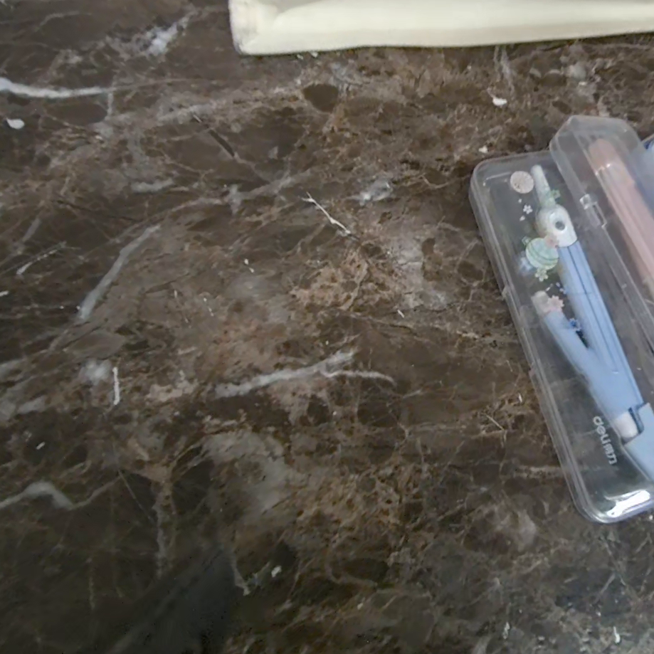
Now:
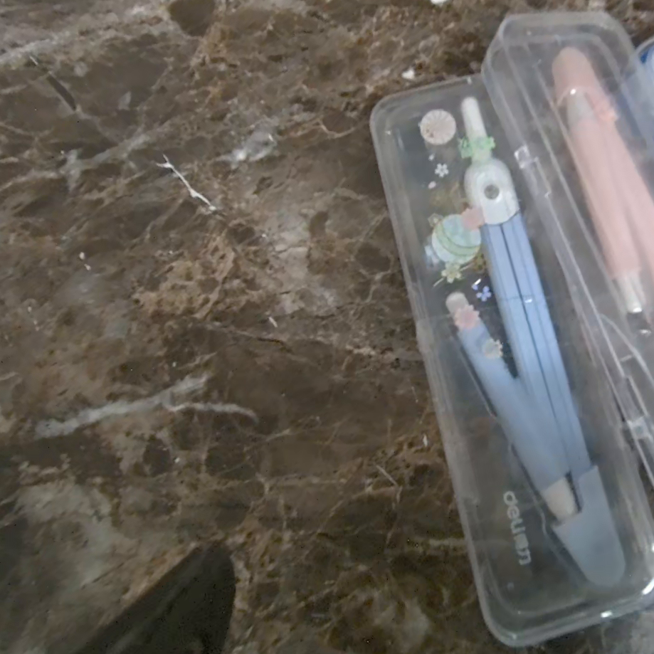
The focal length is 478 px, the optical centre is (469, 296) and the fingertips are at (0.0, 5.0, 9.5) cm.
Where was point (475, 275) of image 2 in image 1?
[554, 278]
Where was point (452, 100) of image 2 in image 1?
[526, 166]
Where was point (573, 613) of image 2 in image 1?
[643, 500]
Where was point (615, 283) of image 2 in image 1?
[648, 284]
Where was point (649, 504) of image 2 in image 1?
out of view
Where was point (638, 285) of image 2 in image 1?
out of view
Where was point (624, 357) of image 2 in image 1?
out of view
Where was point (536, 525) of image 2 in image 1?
[614, 440]
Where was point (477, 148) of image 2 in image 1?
[546, 197]
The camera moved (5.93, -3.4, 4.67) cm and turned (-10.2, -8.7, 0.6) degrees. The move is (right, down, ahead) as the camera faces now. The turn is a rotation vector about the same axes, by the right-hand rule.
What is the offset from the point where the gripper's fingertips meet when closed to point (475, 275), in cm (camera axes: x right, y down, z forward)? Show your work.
Same point in image 1: (554, 278)
Lens distortion: small
Without the rotation = (554, 278) rotated by (10.2, 8.7, -0.6) degrees = (634, 187)
Shift in x = 634 - 475 = 159 px
Pixels from centre = 634 - 469 = 165 px
Depth = (focal length · move right - pixels from centre · move ahead) / shift = (478 · 5.93 - 165 · 4.67) / 159 = (2834.54 - 770.55) / 159 = 2063.99 / 159 = 13.0 cm
Right of the camera = (x - centre x) · depth / focal length = (475 - 469) · 13.0 / 478 = 0.2 cm
Down from the camera = (y - centre y) · depth / focal length = (275 - 296) · 13.0 / 478 = -0.6 cm
Offset = (right, down, depth) - fingertips = (0.2, -0.6, 13.0) - (0.0, 5.0, 9.5) = (0.2, -5.6, 3.5) cm
Between the fingers? no
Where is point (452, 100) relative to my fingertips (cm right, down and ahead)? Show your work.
Same point in image 1: (526, 166)
Lens distortion: small
Without the rotation = (526, 166) rotated by (10.2, 8.7, -0.6) degrees = (607, 62)
Shift in x = 607 - 452 = 155 px
Pixels from centre = 607 - 469 = 138 px
Depth = (focal length · move right - pixels from centre · move ahead) / shift = (478 · 5.93 - 138 · 4.67) / 155 = (2834.54 - 644.46) / 155 = 2190.08 / 155 = 14.1 cm
Right of the camera ≈ -0.5 cm
Down from the camera ≈ -5.4 cm
Offset = (right, down, depth) - fingertips = (-0.5, -5.4, 14.1) - (0.0, 5.0, 9.5) = (-0.5, -10.4, 4.6) cm
Between the fingers? no
